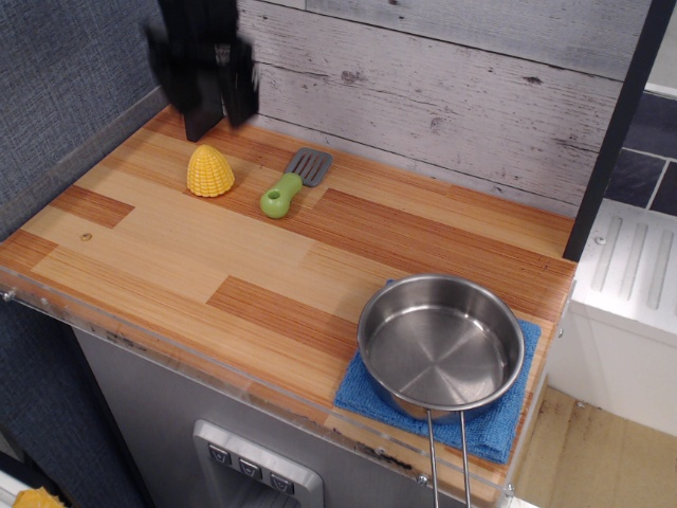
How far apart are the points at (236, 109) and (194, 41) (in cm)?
5.2
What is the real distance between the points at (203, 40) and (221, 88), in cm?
3.3
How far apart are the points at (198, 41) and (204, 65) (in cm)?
2.3
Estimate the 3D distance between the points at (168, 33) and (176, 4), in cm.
2.7
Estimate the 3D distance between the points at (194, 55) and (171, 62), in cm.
2.3
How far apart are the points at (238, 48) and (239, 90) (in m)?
0.031
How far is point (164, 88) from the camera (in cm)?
48.1
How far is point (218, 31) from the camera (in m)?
0.439
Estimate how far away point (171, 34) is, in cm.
44.1
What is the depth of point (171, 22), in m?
0.434
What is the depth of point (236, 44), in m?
0.419
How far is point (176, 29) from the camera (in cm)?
43.5
